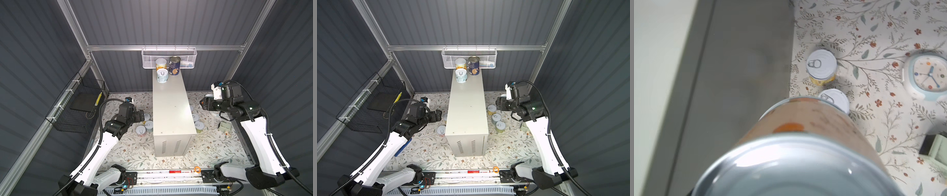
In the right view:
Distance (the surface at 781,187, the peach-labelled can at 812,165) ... 1.3 centimetres
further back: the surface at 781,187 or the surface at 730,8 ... the surface at 730,8
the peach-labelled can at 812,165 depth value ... 6.2 centimetres
